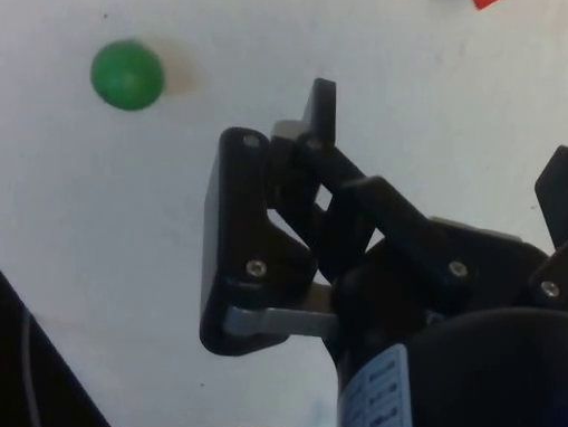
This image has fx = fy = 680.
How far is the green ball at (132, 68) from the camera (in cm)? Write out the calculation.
Actual size: about 4.2 cm
Edges: (108, 103), (147, 48)
Size in the image = sqrt((147 - 108)^2 + (103 - 48)^2) = 67 px
Distance from the camera = focal length * actual size / size in the image = 680 * 4.2 / 67 = 42.6 cm
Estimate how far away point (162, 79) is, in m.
0.44
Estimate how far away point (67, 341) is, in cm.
65.3
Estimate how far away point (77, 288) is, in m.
0.60
